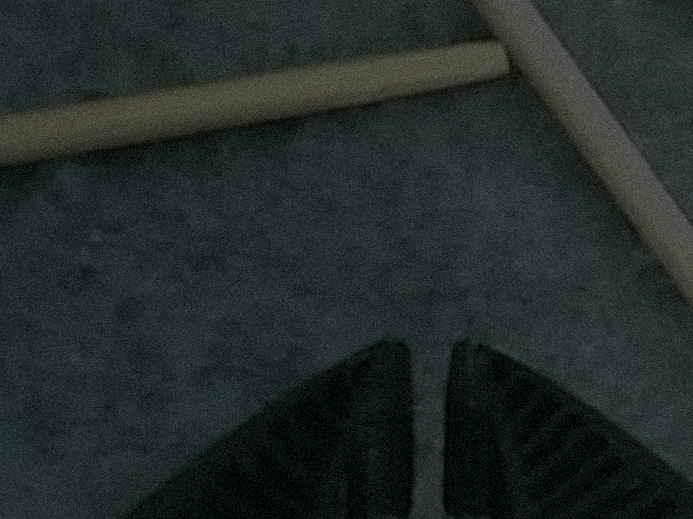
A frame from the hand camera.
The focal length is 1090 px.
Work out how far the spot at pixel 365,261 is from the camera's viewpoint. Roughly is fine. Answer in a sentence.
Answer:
It's roughly 13 centimeters from the lens.
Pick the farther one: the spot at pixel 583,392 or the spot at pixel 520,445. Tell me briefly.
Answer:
the spot at pixel 583,392
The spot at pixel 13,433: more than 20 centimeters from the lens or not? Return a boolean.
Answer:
False
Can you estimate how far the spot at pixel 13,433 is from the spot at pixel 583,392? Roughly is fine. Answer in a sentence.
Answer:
The distance is about 7 centimeters.
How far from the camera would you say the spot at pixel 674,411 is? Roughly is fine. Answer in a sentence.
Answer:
The depth is 14 centimeters.
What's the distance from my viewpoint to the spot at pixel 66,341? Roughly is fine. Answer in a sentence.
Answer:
It's roughly 13 centimeters from the lens.
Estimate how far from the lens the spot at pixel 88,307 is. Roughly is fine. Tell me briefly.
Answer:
About 13 centimeters from the camera.
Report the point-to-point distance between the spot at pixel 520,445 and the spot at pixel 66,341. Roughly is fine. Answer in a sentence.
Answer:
I'd say 6 centimeters.
